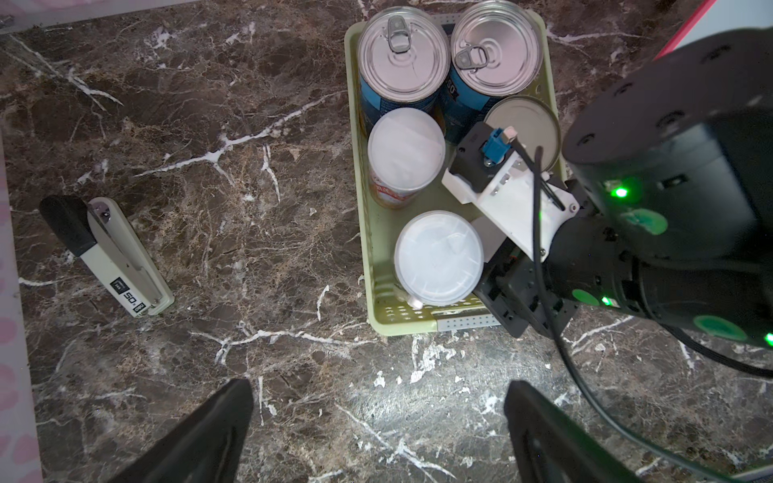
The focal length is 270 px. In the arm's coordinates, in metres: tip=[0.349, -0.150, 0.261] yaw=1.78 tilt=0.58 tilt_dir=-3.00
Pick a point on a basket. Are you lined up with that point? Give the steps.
Basket: at (455, 317)
Going straight down, the gripper lands at: (370, 317)
Error right in the image ≈ 0.082 m
Error up in the image ≈ -0.001 m
Image right, in the arm's axes = (cos(yaw), sin(yaw)) = (cos(1.78), sin(1.78)) = (-0.208, 0.978)
Image up, in the arm's axes = (-sin(yaw), cos(yaw)) = (-0.978, -0.208)
Move = error right · image right + error up · image up = 0.082 · (-0.208, 0.978) + (-0.001) · (-0.978, -0.208) = (-0.016, 0.080) m
New position = tip + move = (0.349, -0.150) + (-0.016, 0.080) = (0.333, -0.070) m
Distance to move = √((-0.016)² + 0.080²) = 0.082 m
Lined up (within 0.02 m)? 0.082 ≥ 0.02, so no
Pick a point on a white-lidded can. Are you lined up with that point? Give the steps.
White-lidded can: at (439, 248)
Going straight down, the gripper lands at: (370, 317)
Error right in the image ≈ 0.051 m
Error up in the image ≈ 0.056 m
Image right, in the arm's axes = (cos(yaw), sin(yaw)) = (cos(1.78), sin(1.78)) = (-0.208, 0.978)
Image up, in the arm's axes = (-sin(yaw), cos(yaw)) = (-0.978, -0.208)
Move = error right · image right + error up · image up = 0.051 · (-0.208, 0.978) + 0.056 · (-0.978, -0.208) = (-0.065, 0.038) m
New position = tip + move = (0.349, -0.150) + (-0.065, 0.038) = (0.284, -0.112) m
Distance to move = √((-0.065)² + 0.038²) = 0.075 m
Lined up (within 0.02 m)? 0.075 ≥ 0.02, so no
